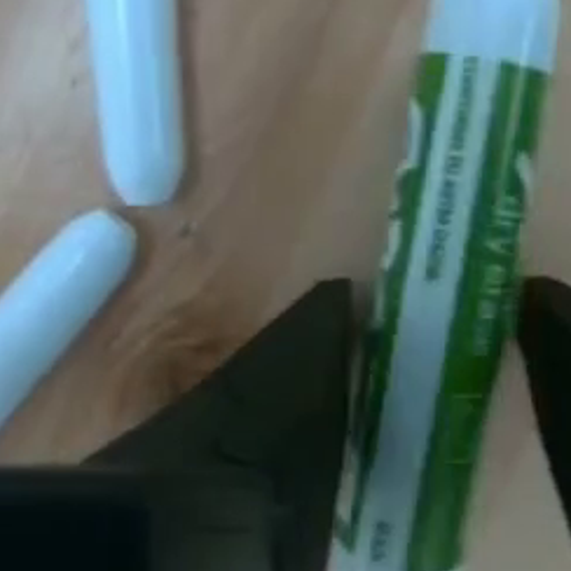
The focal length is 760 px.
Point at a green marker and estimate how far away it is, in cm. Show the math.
Location: (469, 202)
Edge pixels: (401, 168), (528, 192)
Span in the image = sqrt((528 - 401)^2 + (192 - 168)^2) = 129 px
Real span: about 1.4 cm
Depth = focal length * real span / span in the image = 760 * 1.4 / 129 = 8.2 cm
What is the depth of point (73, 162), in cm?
9.5
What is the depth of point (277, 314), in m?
0.10
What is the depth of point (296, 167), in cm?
9.8
